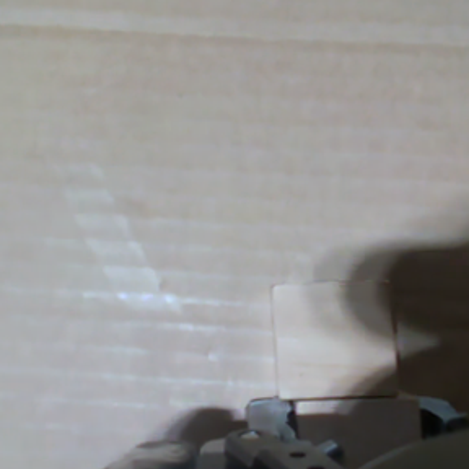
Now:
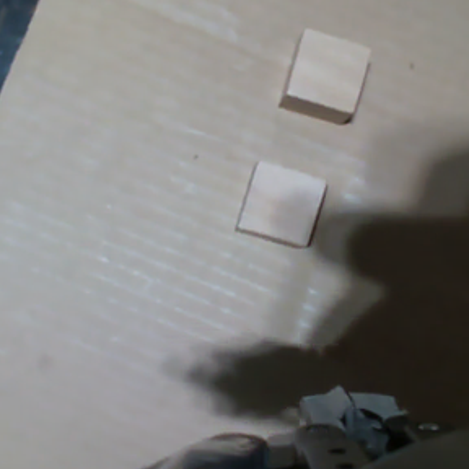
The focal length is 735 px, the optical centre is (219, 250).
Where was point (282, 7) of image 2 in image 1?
[236, 235]
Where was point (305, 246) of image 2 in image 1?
out of view
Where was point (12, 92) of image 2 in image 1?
out of view
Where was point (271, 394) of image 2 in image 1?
out of view
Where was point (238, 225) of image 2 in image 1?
out of view
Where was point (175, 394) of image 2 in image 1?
out of view
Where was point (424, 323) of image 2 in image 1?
out of view
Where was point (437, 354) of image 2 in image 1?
out of view
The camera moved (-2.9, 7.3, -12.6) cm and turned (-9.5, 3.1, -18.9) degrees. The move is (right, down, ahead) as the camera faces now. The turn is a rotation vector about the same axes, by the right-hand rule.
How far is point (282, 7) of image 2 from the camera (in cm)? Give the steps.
Same point in image 1: (236, 235)
Lens distortion: small
Corrected for the turn = (236, 235) rotated by (9.5, -3.1, 18.9) degrees = (221, 114)
Shift in y = 114 - 7 = 107 px
Pixels from centre = 114 - 250 = -136 px
Depth = (focal length · move down - pixels from centre · move ahead) / shift = (735 · 7.3 - (-136) · (-12.6)) / 107 = (5365.5 - 1713.6) / 107 = 3651.9 / 107 = 34.1 cm
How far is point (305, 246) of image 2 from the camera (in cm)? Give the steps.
Same point in image 1: out of view, so can't triangulate
Estimated depth ≈ 34.7 cm
